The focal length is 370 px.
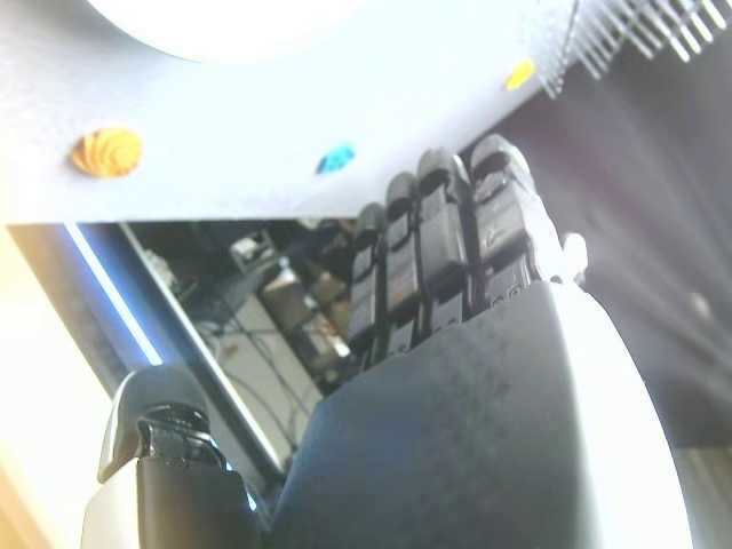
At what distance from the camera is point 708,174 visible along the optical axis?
729mm

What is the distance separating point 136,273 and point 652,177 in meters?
0.966

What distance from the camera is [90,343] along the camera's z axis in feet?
1.523

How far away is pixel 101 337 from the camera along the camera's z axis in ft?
1.556

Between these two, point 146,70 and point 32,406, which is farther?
point 32,406

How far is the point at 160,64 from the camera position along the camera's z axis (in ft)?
0.737

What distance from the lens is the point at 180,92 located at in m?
0.253

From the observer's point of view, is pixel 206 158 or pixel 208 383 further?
pixel 208 383

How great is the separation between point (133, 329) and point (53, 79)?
0.395 meters

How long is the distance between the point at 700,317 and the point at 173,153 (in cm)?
101.4

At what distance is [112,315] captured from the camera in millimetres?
495

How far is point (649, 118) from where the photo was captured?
745 mm

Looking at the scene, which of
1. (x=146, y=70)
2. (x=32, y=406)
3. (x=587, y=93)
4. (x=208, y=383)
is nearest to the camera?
(x=146, y=70)

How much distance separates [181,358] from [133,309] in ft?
0.310

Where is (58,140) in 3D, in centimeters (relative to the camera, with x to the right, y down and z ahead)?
(-20.3, -9.3, 22.4)

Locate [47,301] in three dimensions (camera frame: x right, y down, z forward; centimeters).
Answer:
(-42.6, 1.1, 45.7)

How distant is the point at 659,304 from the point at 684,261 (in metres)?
0.109

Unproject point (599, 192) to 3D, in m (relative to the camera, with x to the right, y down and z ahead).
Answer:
(0.457, -0.219, 0.827)

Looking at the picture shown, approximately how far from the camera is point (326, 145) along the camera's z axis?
45.6cm

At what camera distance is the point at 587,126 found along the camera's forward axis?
80.0 centimetres

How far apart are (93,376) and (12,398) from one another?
7.7cm

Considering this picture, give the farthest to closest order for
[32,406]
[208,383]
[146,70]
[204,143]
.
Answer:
[208,383] → [32,406] → [204,143] → [146,70]

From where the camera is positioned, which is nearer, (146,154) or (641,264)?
(146,154)
